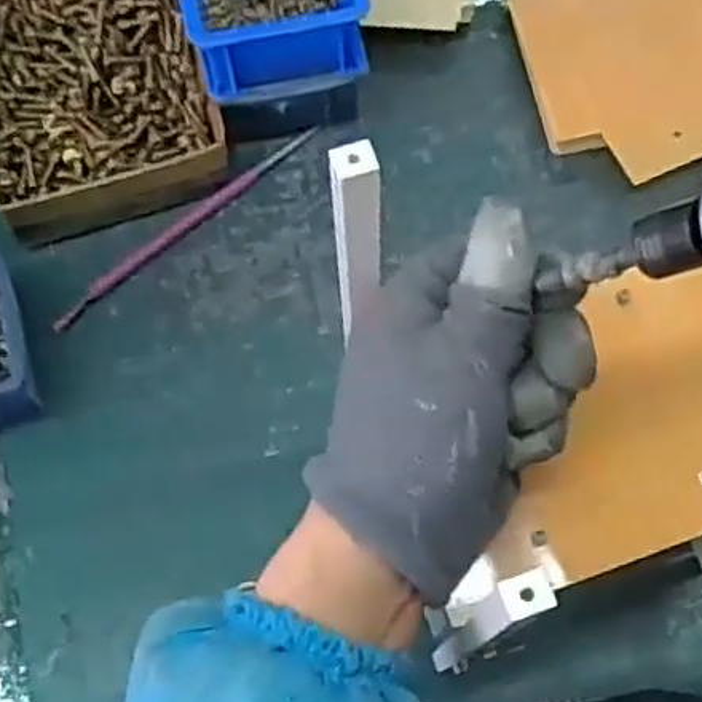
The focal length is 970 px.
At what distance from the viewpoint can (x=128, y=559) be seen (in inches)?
21.14

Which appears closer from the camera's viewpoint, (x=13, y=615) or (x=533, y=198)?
(x=13, y=615)

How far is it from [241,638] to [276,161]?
0.401 meters

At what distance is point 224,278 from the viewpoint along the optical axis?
59.4 cm

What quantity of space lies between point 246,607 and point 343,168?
134 mm

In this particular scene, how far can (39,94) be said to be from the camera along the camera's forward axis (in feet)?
1.997

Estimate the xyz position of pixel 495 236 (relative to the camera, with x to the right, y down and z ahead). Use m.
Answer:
(0.045, -0.035, 0.300)

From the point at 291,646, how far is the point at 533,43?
0.467 metres

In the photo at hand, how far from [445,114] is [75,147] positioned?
230 millimetres

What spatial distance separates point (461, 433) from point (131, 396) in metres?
0.317

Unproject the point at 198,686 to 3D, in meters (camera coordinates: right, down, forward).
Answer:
(-0.043, 0.095, 0.269)

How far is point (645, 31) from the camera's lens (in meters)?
0.614

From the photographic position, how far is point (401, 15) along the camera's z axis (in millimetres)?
634

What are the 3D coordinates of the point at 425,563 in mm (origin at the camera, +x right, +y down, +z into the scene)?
(24, 67, 298)

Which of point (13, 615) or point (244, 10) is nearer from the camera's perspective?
point (13, 615)

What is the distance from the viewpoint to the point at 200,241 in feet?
1.977

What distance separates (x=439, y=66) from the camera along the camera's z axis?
2.134 ft

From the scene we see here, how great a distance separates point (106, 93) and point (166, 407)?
198mm

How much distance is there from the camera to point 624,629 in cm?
51.3

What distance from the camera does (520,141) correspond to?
0.624m
